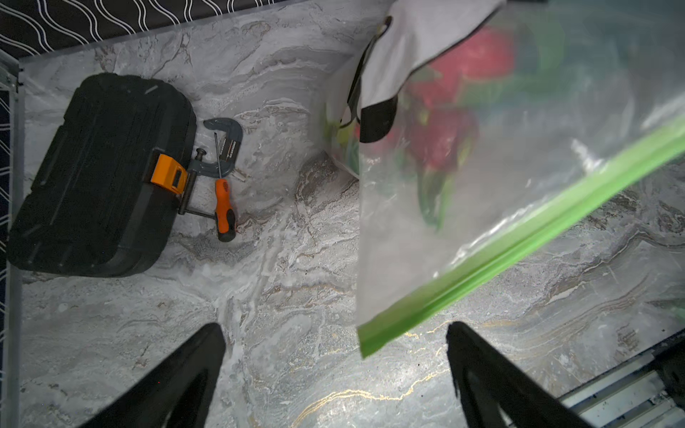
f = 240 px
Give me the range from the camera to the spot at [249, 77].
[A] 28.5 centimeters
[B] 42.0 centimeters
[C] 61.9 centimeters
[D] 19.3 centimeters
[B] 42.0 centimeters
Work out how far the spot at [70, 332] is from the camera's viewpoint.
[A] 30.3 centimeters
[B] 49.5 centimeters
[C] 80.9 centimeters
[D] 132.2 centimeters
[A] 30.3 centimeters
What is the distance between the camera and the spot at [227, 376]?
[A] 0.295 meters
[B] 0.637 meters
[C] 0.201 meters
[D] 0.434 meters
[A] 0.295 meters
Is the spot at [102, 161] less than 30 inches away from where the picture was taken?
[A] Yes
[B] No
[A] Yes
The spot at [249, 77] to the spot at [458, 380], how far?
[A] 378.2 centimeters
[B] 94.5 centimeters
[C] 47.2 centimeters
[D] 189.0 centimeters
[C] 47.2 centimeters
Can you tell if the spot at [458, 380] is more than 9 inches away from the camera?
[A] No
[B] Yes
[A] No
